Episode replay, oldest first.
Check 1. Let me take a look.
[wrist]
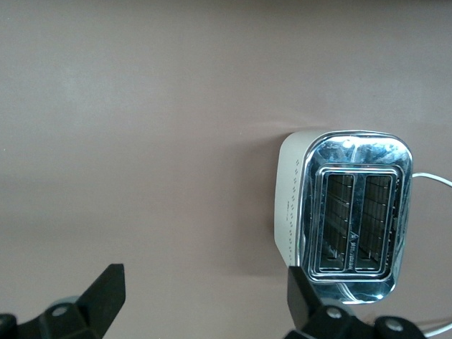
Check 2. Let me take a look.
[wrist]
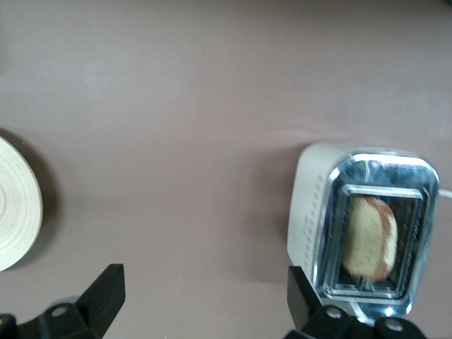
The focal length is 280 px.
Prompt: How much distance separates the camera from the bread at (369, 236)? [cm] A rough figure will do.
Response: 36

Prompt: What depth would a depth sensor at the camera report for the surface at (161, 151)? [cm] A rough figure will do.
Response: 54

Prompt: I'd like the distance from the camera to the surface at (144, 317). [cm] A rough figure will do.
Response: 59

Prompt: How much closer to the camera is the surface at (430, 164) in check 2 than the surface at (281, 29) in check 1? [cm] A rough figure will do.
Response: 15

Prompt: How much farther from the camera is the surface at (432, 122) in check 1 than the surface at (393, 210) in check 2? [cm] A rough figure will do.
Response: 14

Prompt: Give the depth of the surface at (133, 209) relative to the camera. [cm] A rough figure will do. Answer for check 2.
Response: 55

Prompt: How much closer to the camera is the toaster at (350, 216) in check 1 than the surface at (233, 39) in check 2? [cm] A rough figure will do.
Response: 12

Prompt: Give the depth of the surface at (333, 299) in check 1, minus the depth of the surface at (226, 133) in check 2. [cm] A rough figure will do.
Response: -14

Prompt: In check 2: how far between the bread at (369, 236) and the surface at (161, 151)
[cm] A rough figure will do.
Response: 38

